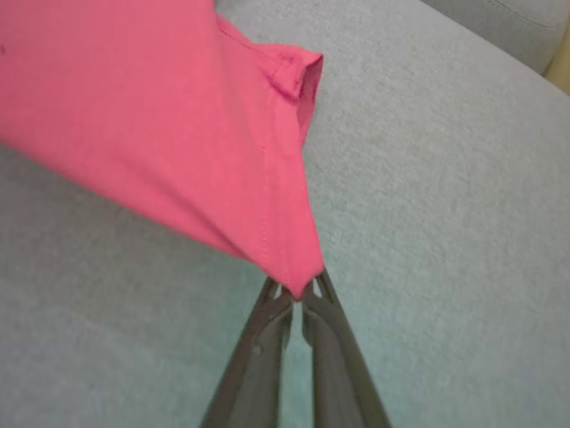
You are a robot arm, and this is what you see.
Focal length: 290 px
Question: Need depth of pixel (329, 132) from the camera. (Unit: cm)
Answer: 20 centimeters

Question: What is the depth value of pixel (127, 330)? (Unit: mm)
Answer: 144 millimeters

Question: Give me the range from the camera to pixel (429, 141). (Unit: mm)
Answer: 220 millimeters

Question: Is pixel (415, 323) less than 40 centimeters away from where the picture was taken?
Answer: yep

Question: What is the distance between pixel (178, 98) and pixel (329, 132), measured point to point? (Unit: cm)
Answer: 10 centimeters

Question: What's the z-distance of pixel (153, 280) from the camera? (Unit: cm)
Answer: 15 centimeters

